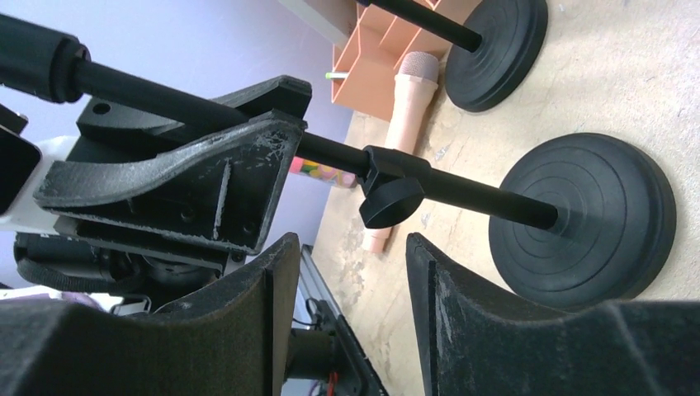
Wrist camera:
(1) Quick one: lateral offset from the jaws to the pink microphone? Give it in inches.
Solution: Right: 2.6 inches
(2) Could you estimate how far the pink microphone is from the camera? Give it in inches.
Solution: Approximately 15.1 inches
